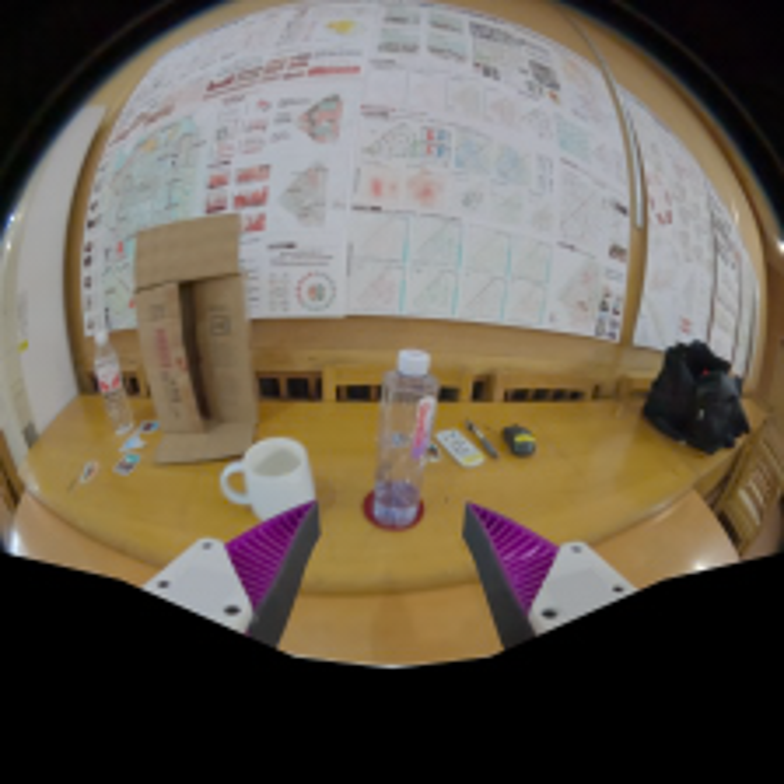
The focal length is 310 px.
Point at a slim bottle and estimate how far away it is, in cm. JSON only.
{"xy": [411, 393], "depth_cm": 29.4}
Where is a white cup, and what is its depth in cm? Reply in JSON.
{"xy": [292, 481], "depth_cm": 33.4}
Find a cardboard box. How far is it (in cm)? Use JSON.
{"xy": [194, 323], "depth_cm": 47.2}
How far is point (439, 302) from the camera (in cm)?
67.0
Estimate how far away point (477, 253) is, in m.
0.628
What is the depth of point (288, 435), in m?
0.561
